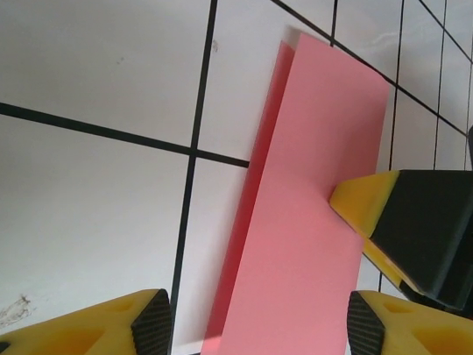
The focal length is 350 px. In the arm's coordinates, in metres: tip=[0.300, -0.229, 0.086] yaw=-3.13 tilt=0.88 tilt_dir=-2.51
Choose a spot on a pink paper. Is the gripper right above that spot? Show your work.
Pink paper: pixel (284, 338)
Spot straight below the gripper: (133, 259)
Offset right in the picture: about 0.079 m
Offset up in the picture: about -0.054 m
Picture right, in the arm's axes = (cos(yaw), sin(yaw)) = (cos(-3.13), sin(-3.13)) = (-1.000, -0.012)
Picture up, in the arm's axes = (-sin(yaw), cos(yaw)) = (0.012, -1.000)
Move = offset right * picture right + offset up * picture up = 0.079 * (-1.000, -0.012) + (-0.054) * (0.012, -1.000) = (-0.080, 0.053) m
Goal = tip + move = (0.300, -0.229) + (-0.080, 0.053) = (0.220, -0.176) m
Length of the move = sqrt((-0.080)^2 + 0.053^2) = 0.096 m
Lined up (within 0.02 m)? 0.096 >= 0.02, so no
